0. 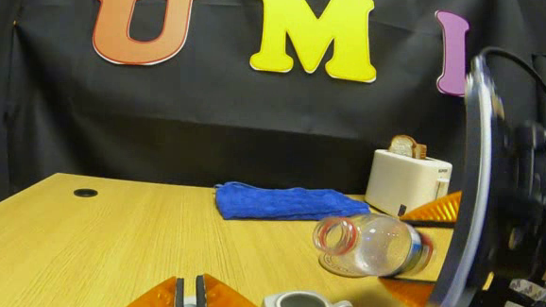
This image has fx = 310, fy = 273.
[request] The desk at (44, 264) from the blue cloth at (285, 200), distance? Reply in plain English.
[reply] In the real scene, the desk at (44, 264) and the blue cloth at (285, 200) are separated by 47.7 centimeters, point to point.
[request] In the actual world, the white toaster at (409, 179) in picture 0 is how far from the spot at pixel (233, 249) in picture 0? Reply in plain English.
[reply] The vector from the white toaster at (409, 179) in picture 0 to the spot at pixel (233, 249) in picture 0 has a length of 41.6 centimeters.
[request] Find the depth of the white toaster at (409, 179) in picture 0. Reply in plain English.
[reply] The white toaster at (409, 179) in picture 0 sits 61.5 centimeters from the camera.
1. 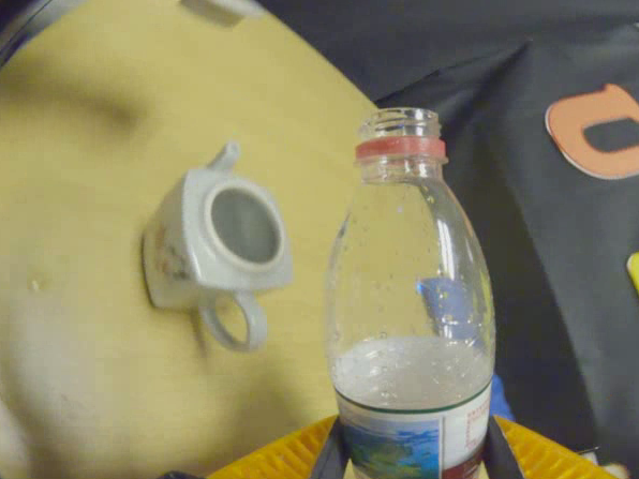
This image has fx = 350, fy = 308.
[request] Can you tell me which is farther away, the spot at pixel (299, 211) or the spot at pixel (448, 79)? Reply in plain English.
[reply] Comparing the spot at pixel (299, 211) with the spot at pixel (448, 79), the object at greater depth is the spot at pixel (448, 79).
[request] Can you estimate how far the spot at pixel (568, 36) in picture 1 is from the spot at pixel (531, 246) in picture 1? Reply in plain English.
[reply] In the real scene, the spot at pixel (531, 246) in picture 1 and the spot at pixel (568, 36) in picture 1 are separated by 91.1 centimeters, point to point.
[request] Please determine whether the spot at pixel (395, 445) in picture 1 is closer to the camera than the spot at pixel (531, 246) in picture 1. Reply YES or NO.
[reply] YES.
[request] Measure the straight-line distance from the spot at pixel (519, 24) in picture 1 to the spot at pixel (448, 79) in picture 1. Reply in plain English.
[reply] The 3D distance between the spot at pixel (519, 24) in picture 1 and the spot at pixel (448, 79) in picture 1 comes to 32.2 centimeters.
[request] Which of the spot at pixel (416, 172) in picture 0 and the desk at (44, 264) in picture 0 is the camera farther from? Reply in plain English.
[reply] Between the spot at pixel (416, 172) in picture 0 and the desk at (44, 264) in picture 0, the more distant from the lens is the spot at pixel (416, 172) in picture 0.
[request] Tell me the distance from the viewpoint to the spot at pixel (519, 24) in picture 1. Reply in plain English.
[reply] From the lens, the spot at pixel (519, 24) in picture 1 is about 72.5 centimeters away.
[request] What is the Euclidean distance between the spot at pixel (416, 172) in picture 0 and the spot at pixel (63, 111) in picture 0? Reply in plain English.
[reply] The straight-line distance between the spot at pixel (416, 172) in picture 0 and the spot at pixel (63, 111) in picture 0 is 88.5 centimeters.
